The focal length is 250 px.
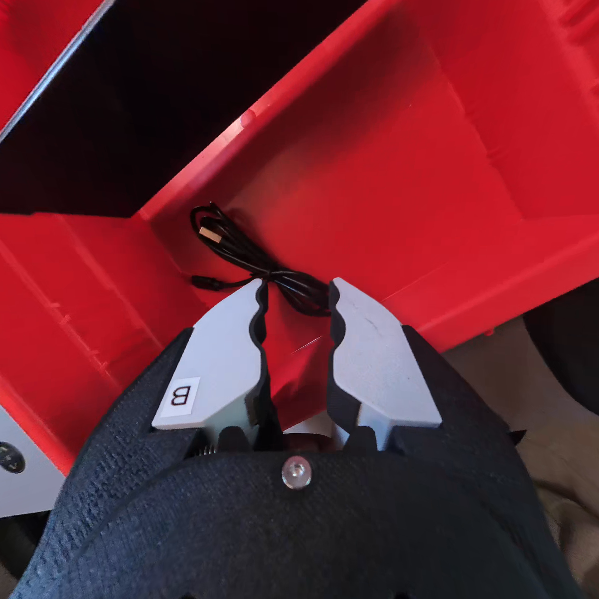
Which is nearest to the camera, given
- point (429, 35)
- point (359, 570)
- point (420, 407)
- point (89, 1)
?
point (359, 570)

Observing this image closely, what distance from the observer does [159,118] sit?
0.350 feet

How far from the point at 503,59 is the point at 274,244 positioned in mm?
125

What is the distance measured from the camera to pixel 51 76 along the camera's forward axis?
0.07m

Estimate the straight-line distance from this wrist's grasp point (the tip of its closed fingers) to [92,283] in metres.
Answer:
0.10

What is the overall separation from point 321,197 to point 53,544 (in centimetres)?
15.5

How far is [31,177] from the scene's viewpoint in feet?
0.31

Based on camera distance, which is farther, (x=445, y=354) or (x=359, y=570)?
(x=445, y=354)

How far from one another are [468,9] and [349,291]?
117 mm

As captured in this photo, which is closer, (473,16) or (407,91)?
(473,16)

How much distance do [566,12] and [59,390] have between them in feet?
0.66

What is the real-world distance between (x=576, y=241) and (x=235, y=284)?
161mm

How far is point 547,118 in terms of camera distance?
9.4cm

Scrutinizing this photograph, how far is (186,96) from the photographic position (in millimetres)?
106

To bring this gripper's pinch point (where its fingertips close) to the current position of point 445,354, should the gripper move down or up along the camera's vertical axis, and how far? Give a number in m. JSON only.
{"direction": "down", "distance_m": 0.040}

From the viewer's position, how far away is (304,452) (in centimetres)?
5.3

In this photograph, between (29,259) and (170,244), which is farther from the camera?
(170,244)

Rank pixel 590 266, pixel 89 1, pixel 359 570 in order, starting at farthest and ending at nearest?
pixel 89 1 > pixel 590 266 > pixel 359 570

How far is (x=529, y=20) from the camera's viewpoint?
0.268ft

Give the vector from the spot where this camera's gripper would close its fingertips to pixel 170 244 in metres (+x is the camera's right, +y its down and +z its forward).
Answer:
(-0.084, -0.032, 0.011)

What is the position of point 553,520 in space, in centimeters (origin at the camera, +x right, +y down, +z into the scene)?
(24.6, 21.4, 24.3)

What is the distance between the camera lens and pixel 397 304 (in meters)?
0.14

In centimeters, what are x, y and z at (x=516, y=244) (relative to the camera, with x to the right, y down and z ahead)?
(10.0, -2.5, 11.6)

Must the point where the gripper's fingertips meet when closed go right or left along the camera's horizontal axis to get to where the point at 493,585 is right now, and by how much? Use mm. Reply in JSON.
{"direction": "right", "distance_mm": 29}

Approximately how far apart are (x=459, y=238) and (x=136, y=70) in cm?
15.9

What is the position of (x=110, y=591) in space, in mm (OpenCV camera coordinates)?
(-27, 42, 36)

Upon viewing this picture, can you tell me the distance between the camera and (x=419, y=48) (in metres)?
0.12
